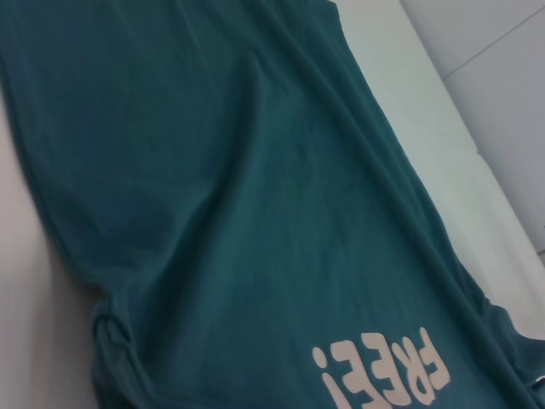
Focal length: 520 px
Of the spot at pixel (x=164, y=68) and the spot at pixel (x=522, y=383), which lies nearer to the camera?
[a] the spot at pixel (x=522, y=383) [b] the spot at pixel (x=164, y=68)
b
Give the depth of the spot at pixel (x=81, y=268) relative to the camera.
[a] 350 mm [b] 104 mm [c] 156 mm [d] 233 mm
d
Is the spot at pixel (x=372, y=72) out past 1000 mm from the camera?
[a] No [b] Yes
a
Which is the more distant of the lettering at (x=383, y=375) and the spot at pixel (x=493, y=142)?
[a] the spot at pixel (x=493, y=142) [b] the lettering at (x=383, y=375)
a
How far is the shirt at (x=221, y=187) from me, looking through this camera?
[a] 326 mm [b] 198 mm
a
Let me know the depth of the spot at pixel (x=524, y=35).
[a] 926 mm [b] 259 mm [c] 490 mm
a
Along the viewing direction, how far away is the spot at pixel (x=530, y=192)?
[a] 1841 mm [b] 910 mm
b
